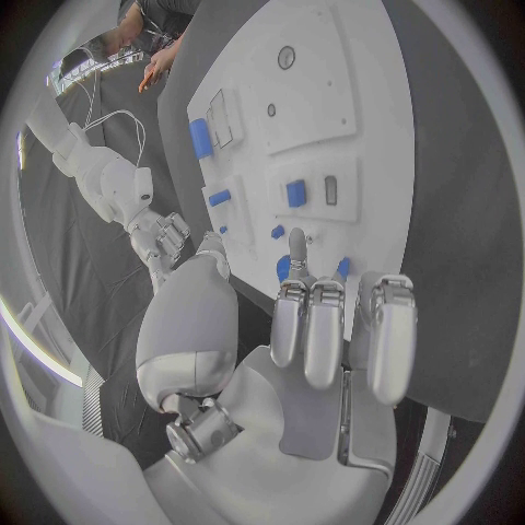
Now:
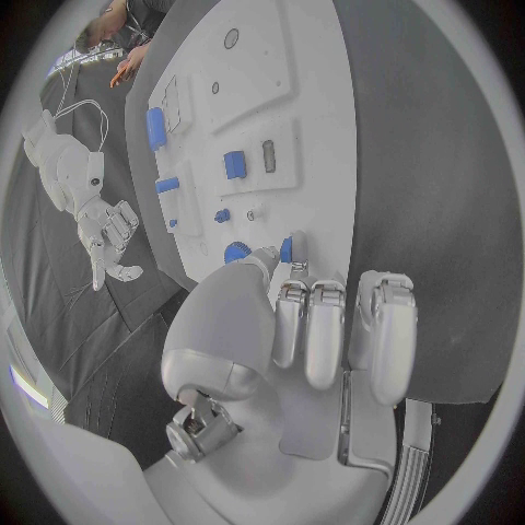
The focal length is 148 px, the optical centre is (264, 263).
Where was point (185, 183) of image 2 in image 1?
[237, 196]
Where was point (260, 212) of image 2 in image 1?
[318, 237]
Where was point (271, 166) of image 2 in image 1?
[332, 200]
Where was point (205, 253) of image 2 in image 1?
[255, 260]
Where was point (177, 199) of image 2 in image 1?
[228, 209]
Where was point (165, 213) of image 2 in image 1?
[213, 219]
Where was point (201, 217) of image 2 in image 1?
[254, 228]
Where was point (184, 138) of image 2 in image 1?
[234, 152]
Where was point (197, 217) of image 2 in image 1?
[249, 228]
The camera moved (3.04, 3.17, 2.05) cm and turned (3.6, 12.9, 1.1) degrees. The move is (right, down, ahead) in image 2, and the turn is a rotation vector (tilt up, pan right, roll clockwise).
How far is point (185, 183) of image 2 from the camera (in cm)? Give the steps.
Same point in image 1: (237, 196)
Lens distortion: too large to triangulate
Depth ≈ 20.9 cm
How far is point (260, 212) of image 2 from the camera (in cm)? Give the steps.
Same point in image 1: (318, 237)
Lens distortion: too large to triangulate
Depth ≈ 16.6 cm
